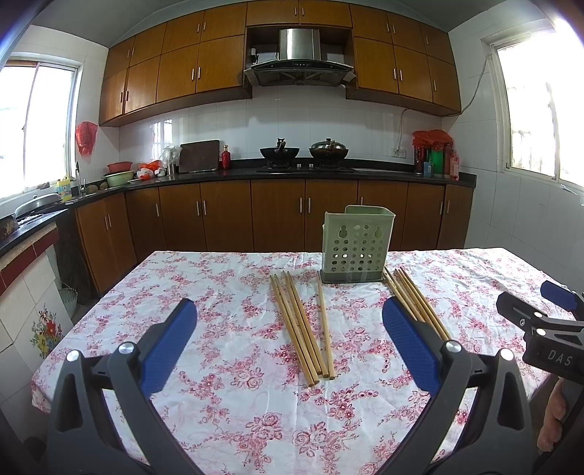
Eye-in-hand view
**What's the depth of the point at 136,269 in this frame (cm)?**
Approximately 44.0 cm

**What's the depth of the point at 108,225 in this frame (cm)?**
Approximately 126.3 cm

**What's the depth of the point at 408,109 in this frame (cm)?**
Approximately 170.4 cm

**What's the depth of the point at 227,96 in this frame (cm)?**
Approximately 157.6 cm

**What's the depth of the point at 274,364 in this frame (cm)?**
Approximately 23.8 cm

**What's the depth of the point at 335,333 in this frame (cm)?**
Approximately 28.8 cm

